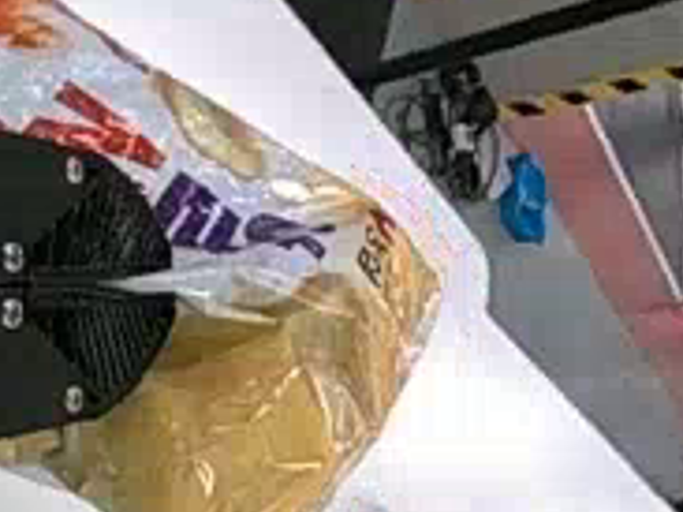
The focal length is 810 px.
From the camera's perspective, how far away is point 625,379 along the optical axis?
399.7 centimetres

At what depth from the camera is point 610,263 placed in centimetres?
400.4

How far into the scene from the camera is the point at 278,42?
2.049ft

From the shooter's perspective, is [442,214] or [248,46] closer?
[248,46]

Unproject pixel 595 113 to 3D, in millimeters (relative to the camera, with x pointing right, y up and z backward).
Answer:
(1330, 742, -4136)

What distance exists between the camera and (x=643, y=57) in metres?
2.525

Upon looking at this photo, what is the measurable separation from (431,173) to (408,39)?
413 millimetres

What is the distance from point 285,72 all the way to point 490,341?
409mm

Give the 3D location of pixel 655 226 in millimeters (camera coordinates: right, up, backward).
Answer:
(1995, 191, -4970)

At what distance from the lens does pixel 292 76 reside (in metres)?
0.637

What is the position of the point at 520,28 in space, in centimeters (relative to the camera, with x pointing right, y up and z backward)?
(36.6, 46.2, -162.7)

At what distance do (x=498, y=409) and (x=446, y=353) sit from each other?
15.4cm

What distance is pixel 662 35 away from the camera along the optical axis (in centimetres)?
243.7

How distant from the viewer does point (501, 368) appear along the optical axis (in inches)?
35.69

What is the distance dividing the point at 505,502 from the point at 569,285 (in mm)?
2695

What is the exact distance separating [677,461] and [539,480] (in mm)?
4226

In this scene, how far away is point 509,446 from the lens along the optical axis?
2.974ft

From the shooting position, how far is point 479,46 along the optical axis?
1682 millimetres

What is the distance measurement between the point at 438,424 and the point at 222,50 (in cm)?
38.7
